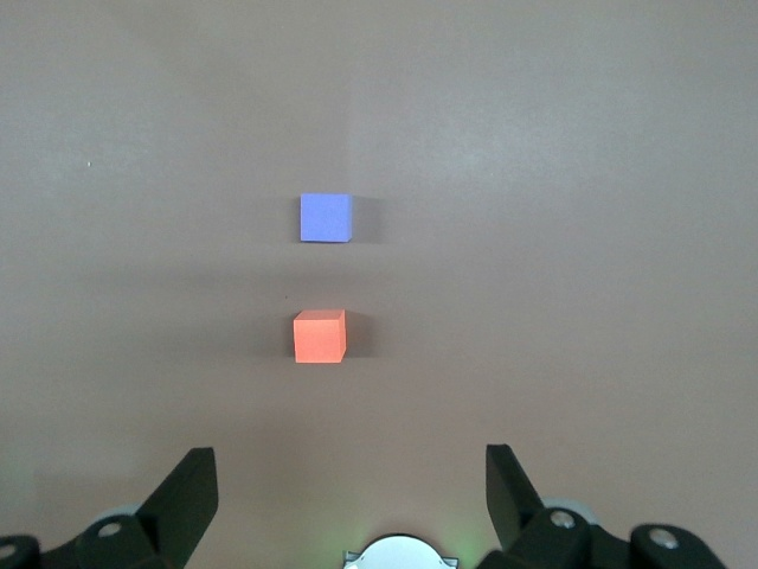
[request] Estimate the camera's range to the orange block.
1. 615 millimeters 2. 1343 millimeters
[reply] 1
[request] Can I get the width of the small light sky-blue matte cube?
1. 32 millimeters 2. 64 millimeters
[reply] 2
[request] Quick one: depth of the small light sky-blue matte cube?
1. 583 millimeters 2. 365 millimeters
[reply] 1
